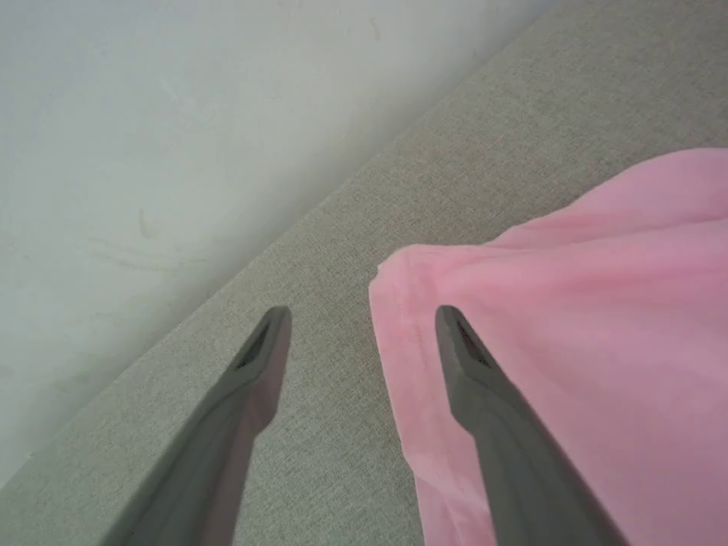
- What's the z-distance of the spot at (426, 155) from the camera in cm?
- It's about 23.5 centimeters away.
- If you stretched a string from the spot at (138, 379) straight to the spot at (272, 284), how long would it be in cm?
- That's roughly 11.0 centimeters.
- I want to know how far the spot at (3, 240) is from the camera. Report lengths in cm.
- Maybe 24.7 centimeters.
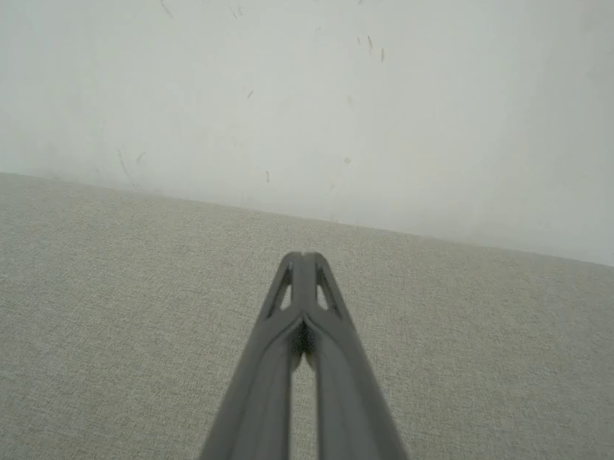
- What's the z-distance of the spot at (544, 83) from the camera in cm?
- It's about 43.9 centimeters away.
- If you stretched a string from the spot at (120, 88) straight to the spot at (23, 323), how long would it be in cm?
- That's roughly 40.4 centimeters.
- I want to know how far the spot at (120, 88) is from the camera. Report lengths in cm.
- Maybe 54.8 centimeters.
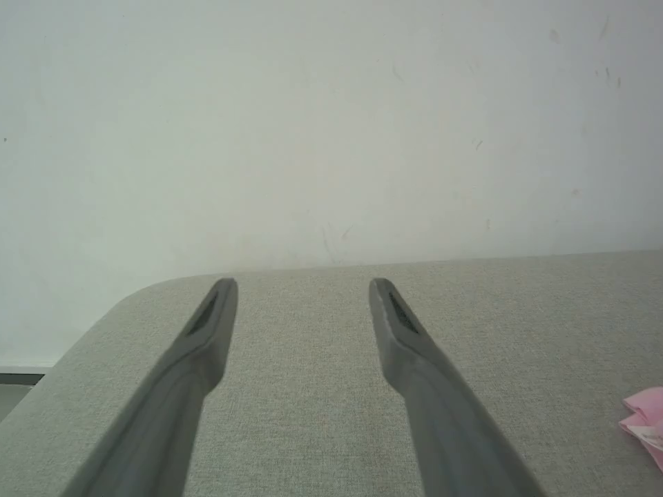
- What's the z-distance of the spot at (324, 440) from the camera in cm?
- It's about 22.0 centimeters away.
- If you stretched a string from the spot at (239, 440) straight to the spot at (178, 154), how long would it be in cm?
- That's roughly 44.5 centimeters.
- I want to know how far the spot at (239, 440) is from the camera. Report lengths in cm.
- Maybe 22.8 centimeters.
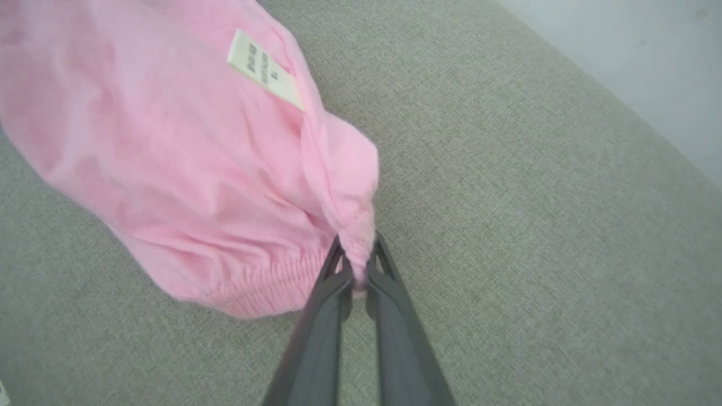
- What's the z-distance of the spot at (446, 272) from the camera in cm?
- It's about 15.3 centimeters away.
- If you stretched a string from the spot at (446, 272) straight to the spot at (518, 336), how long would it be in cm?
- That's roughly 4.9 centimeters.
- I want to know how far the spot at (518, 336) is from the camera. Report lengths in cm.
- Maybe 14.5 centimeters.
